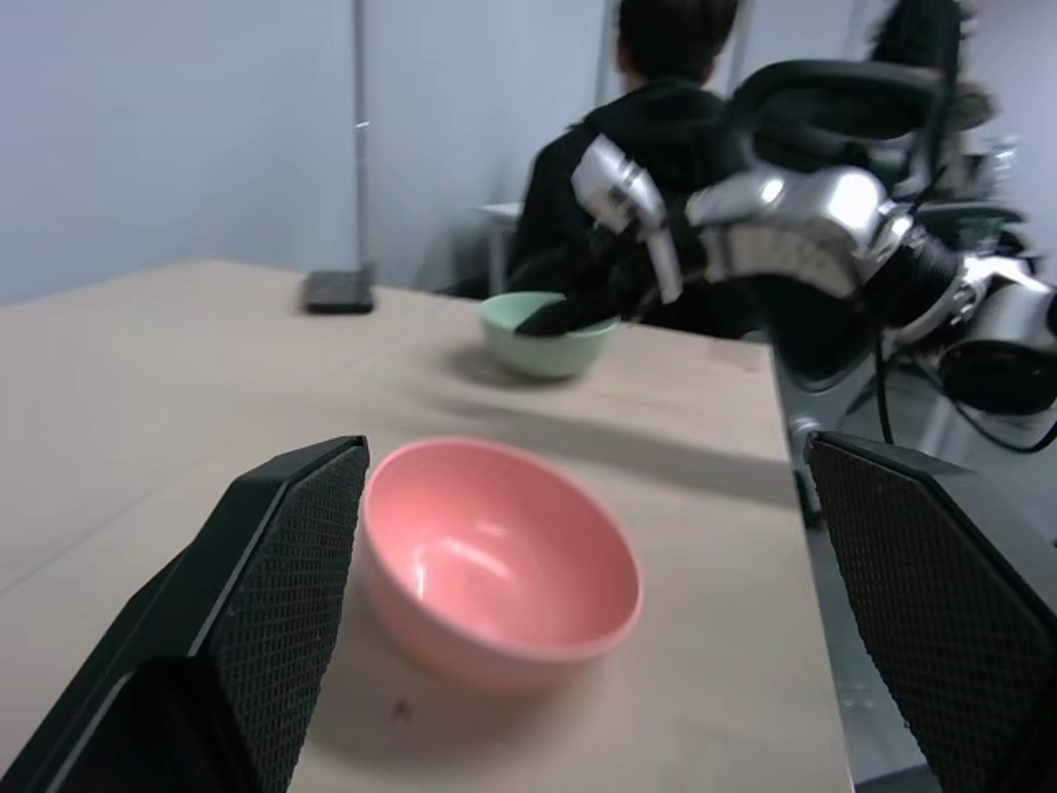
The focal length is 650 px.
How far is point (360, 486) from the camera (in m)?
0.099
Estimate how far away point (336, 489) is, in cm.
8.9
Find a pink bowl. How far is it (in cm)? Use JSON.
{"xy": [504, 579], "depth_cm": 34.2}
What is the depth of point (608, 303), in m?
0.479
